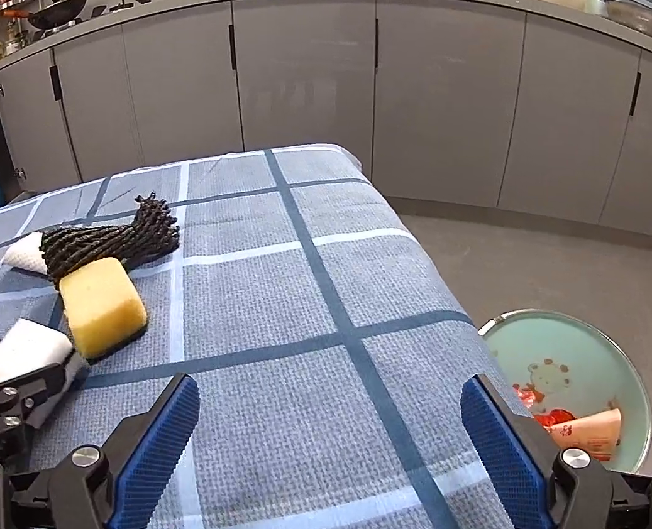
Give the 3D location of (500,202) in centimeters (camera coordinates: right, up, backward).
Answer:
(57.3, 20.7, -117.6)

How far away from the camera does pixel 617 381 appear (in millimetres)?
323

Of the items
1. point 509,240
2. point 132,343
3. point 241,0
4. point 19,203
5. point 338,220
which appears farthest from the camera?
point 509,240

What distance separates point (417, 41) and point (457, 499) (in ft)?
3.58

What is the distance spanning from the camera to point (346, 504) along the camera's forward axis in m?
0.14

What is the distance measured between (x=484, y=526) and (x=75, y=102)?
169.1 centimetres

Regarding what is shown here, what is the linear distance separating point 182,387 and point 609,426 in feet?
1.28

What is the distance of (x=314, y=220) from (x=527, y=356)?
0.30m

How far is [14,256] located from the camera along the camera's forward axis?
271mm

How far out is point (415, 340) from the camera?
225 millimetres

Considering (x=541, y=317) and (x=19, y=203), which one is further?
(x=19, y=203)

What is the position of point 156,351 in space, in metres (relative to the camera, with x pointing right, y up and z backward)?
(-0.106, -0.054, -0.222)

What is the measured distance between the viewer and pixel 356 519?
0.14 meters

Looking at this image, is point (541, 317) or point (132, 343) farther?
point (541, 317)

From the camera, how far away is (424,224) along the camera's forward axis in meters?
1.24

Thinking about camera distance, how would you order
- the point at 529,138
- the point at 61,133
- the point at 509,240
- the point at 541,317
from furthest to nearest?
1. the point at 61,133
2. the point at 509,240
3. the point at 529,138
4. the point at 541,317

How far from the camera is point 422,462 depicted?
6.31 inches

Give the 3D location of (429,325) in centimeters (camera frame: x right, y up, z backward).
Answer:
(6.5, -3.8, -23.5)

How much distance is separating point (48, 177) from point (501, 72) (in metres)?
1.87

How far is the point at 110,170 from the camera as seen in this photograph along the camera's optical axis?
4.549 ft

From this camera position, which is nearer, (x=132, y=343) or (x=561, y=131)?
(x=132, y=343)

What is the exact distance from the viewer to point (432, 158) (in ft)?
3.75

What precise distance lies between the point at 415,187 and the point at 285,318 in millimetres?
1056
